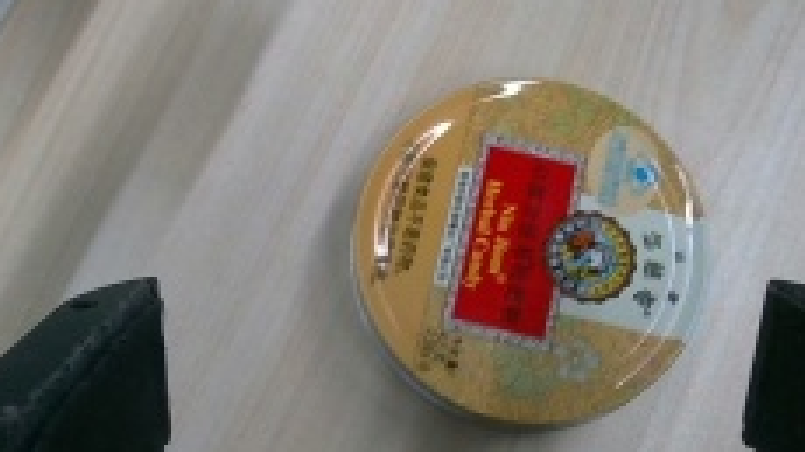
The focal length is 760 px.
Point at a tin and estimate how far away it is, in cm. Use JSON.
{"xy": [530, 254], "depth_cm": 14.9}
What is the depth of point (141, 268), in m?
0.170
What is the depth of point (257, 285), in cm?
17.0
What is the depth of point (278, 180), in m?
0.176
